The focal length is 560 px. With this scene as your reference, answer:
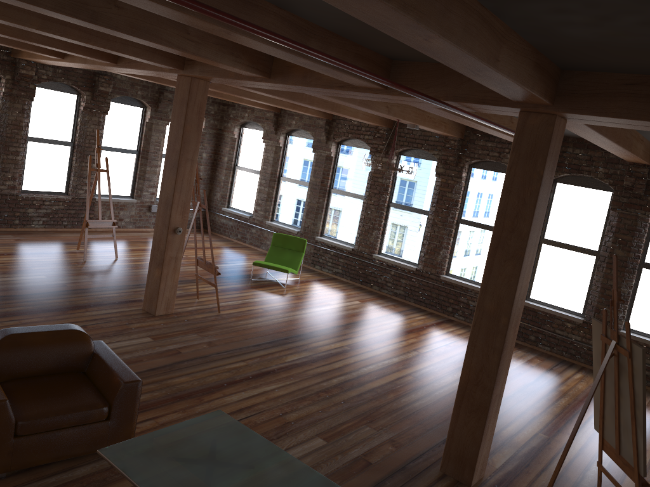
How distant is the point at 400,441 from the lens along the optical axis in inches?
204

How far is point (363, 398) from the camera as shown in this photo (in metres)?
5.96

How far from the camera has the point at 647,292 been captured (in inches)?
323

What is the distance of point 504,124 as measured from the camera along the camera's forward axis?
23.9ft

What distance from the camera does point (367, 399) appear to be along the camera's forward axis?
5945 millimetres

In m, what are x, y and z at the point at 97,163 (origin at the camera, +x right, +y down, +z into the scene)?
(-3.85, -0.91, 9.51)

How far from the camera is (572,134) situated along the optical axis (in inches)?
325

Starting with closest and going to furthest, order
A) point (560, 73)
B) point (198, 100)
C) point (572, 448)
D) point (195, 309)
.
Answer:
point (560, 73) → point (572, 448) → point (198, 100) → point (195, 309)

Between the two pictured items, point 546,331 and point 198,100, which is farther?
point 546,331

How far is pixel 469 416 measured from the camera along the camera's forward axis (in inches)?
183

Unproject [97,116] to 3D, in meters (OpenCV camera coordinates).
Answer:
(-4.52, -2.00, 11.16)

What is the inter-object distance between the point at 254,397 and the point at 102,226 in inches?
206

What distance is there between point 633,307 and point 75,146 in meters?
10.2

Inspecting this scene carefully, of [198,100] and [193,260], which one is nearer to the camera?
[198,100]

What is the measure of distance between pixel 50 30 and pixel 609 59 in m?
4.96

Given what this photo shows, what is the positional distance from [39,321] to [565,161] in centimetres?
764

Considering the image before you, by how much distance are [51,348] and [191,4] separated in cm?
305

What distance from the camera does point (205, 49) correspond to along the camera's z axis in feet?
17.0

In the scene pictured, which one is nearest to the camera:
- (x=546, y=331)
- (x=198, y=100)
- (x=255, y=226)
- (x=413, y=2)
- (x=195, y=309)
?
(x=413, y=2)

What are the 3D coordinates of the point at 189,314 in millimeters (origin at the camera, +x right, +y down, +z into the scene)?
(-1823, 1310, 7565)

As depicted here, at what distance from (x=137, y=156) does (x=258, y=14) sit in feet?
30.5

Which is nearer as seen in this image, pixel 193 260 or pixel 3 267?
pixel 3 267

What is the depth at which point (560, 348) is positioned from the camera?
28.7 ft
